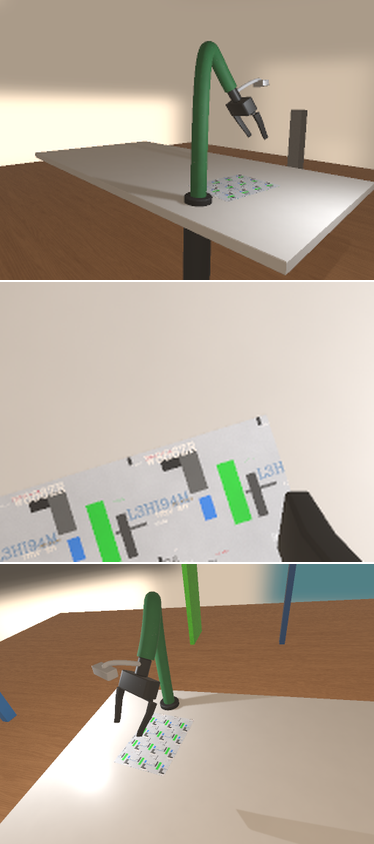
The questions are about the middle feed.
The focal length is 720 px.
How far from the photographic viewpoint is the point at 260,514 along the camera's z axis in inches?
15.14

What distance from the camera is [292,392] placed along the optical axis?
1.293 ft

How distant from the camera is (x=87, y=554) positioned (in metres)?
0.368

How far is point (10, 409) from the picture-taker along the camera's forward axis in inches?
14.51

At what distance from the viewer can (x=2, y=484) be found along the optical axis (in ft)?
1.195
